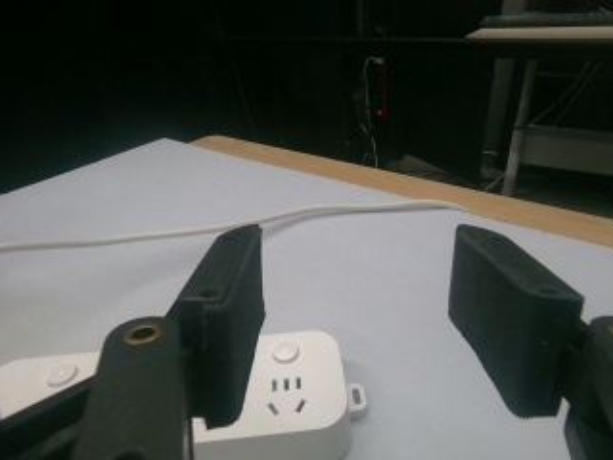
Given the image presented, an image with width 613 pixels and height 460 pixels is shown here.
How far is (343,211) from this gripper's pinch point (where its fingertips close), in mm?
335

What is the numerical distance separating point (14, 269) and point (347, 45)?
948mm

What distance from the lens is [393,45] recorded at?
3.294ft

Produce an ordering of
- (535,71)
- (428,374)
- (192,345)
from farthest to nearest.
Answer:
(535,71), (428,374), (192,345)

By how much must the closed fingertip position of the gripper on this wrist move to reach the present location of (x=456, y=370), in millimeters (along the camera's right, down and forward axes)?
(83, 81, 144)

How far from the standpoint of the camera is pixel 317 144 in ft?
6.022

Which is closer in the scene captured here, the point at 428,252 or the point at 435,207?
the point at 428,252

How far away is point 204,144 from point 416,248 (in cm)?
49.7

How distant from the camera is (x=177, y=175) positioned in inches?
22.74

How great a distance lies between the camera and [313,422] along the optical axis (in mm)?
199

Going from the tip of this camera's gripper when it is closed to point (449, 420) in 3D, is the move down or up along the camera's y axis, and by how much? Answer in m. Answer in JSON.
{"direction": "down", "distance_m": 0.099}

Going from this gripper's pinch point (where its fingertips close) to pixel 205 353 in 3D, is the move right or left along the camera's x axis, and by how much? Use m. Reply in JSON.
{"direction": "left", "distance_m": 0.027}

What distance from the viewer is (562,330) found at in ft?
0.229

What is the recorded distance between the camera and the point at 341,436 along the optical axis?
0.675 ft

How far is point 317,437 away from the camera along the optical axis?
0.653 ft

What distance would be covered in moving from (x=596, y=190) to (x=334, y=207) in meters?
1.628

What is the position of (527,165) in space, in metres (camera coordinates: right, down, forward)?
(0.919, -0.267, 1.709)

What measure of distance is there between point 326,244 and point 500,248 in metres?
0.306

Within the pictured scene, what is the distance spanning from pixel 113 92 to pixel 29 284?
2.539 ft

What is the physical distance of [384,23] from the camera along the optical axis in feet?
6.367

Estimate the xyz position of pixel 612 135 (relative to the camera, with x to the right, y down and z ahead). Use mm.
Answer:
(1039, -323, 1391)

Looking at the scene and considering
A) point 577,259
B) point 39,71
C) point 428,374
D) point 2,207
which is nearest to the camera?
point 428,374

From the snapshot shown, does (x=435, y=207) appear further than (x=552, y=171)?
No

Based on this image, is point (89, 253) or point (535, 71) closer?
point (89, 253)

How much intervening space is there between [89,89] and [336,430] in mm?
996

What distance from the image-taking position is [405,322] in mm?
296

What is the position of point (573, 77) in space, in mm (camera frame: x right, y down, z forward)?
(1060, -605, 1625)
